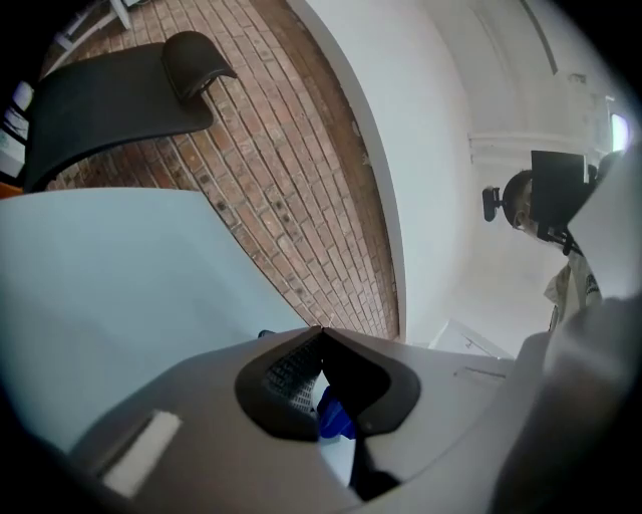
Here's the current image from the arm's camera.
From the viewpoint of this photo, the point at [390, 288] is 110 cm away.
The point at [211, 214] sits 40 cm from the camera.
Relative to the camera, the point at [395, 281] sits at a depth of 108 cm.
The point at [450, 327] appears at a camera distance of 167 cm.
